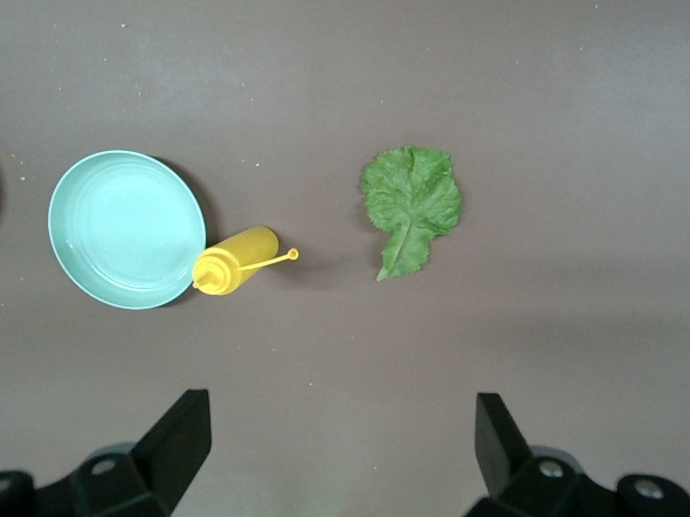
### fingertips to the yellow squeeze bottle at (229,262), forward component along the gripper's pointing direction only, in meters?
Still 0.273 m.

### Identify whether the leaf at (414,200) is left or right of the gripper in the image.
Should be right.

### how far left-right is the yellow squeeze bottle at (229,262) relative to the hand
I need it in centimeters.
Should be 12.8 cm to the left.

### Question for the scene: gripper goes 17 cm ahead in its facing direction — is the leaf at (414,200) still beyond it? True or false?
True.

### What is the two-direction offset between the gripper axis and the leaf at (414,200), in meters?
Move 0.058 m to the right and 0.061 m up.

